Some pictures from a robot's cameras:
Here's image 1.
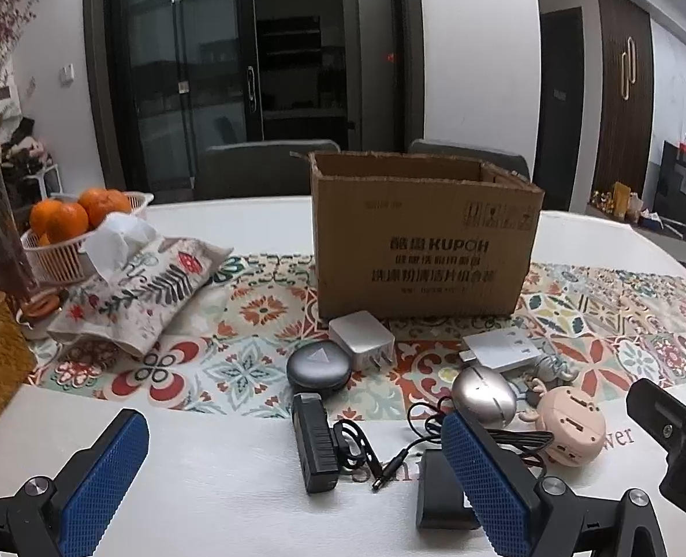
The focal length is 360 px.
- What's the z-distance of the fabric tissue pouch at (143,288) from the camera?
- Approx. 320mm
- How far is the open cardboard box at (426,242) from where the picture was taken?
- Approx. 328mm
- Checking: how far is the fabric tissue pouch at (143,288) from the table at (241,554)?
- Approx. 268mm
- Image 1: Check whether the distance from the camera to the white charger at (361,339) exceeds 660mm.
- No
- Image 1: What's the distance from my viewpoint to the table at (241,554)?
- Approx. 162mm
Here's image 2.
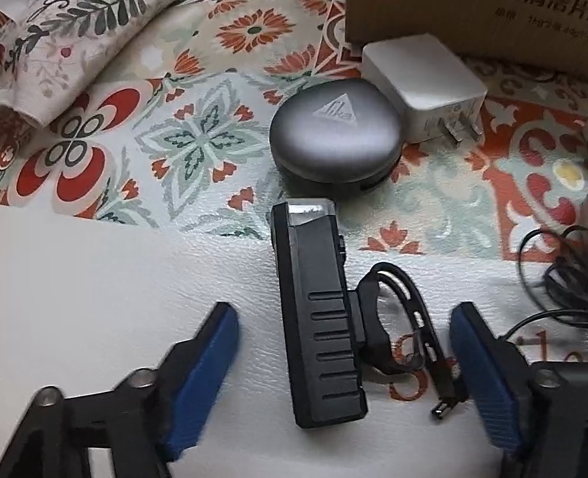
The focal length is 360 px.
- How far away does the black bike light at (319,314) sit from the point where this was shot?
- Approx. 99mm
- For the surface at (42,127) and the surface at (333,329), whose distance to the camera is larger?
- The surface at (42,127)
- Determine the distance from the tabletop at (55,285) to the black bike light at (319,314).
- Approx. 129mm
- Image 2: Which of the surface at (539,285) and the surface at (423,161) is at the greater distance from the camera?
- The surface at (423,161)
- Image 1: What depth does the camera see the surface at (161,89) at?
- Approx. 1394mm
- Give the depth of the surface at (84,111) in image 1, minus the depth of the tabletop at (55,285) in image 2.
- 1144mm
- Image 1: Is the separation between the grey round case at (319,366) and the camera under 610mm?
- Yes
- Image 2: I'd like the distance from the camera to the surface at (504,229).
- Approx. 132mm
